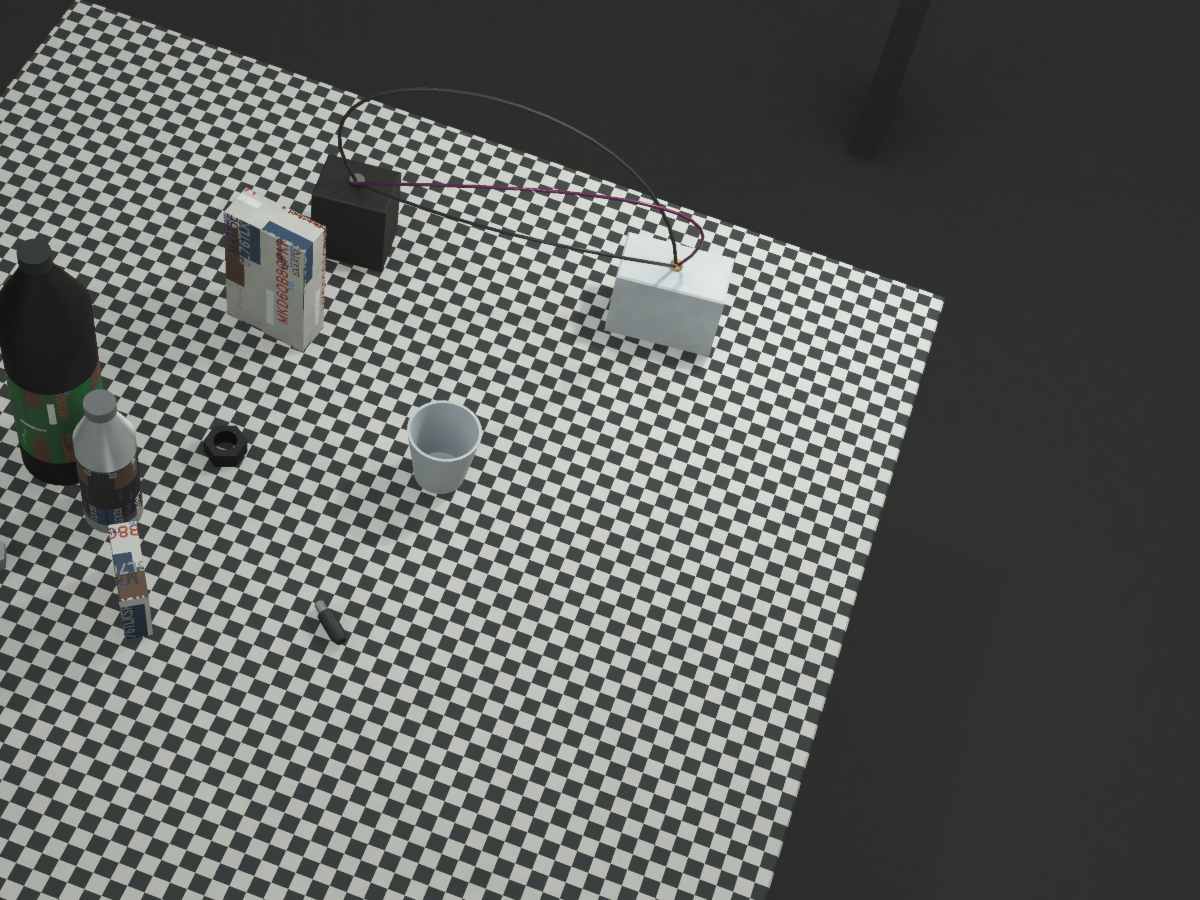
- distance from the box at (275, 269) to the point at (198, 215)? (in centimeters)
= 23
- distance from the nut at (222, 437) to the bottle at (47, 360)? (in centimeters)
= 26
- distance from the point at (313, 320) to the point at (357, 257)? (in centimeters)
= 12
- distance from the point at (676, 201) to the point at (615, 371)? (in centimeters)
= 106
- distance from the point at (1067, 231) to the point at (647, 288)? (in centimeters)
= 136
